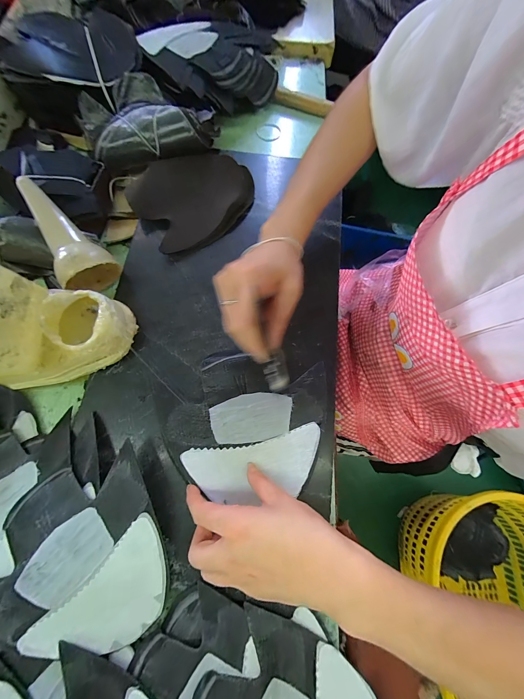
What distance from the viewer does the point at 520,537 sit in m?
0.891

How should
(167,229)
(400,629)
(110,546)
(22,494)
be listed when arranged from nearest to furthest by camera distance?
(400,629), (110,546), (22,494), (167,229)

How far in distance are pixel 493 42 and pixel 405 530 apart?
113.9 cm

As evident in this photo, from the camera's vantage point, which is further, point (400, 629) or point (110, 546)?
point (110, 546)

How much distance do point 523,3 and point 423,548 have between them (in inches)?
40.79

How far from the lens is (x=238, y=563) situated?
20.1 cm

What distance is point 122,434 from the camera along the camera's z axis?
299 mm

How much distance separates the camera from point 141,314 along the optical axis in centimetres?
34.1

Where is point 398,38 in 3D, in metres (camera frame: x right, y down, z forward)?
(0.130, -0.297, 0.254)

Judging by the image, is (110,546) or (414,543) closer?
(110,546)

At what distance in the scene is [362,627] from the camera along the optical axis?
0.169 meters

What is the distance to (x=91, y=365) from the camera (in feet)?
1.012

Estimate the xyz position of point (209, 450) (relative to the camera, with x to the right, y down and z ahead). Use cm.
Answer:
(-5.8, 11.0, 29.1)

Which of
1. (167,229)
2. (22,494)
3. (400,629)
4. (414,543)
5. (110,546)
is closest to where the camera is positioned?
(400,629)

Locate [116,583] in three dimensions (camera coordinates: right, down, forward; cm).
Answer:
(-13.7, 22.0, 25.1)

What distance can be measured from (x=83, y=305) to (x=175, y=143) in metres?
0.276

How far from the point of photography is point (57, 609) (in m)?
0.244

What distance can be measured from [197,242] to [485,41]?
1.035 ft

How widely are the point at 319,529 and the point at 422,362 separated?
0.168m

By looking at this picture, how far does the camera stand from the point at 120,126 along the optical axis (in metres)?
0.387

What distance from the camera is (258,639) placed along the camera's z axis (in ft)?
0.810

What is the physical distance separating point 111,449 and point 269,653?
0.245 metres

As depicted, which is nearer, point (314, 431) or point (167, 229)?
point (314, 431)
